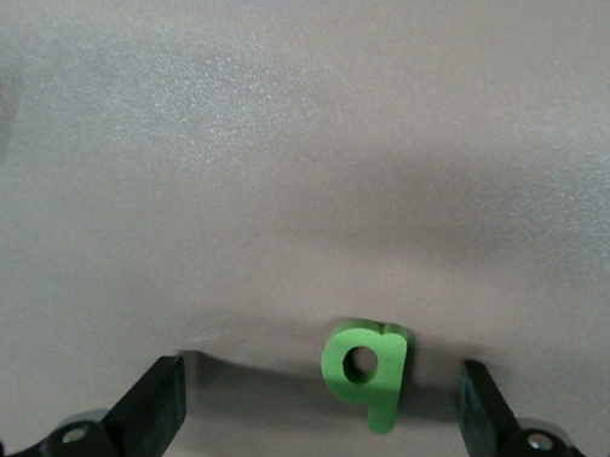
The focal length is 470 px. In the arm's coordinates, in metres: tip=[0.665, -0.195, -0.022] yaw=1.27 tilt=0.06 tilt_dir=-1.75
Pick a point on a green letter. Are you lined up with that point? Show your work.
Green letter: at (374, 388)
Going straight down, the gripper lands at: (322, 383)
Offset right in the picture ~ 0.019 m
Offset up in the picture ~ 0.011 m
Picture right, in the arm's axes = (cos(yaw), sin(yaw)) = (cos(1.27), sin(1.27)) = (0.296, 0.955)
Picture up, in the arm's axes = (-sin(yaw), cos(yaw)) = (-0.955, 0.296)
Move = offset right * picture right + offset up * picture up = 0.019 * (0.296, 0.955) + 0.011 * (-0.955, 0.296) = (-0.005, 0.021) m
New position = tip + move = (0.665, -0.195) + (-0.005, 0.021) = (0.660, -0.174) m
Distance to move = sqrt((-0.005)**2 + 0.021**2) = 0.022 m
Lined up (within 0.02 m)? 0.022 >= 0.02, so no
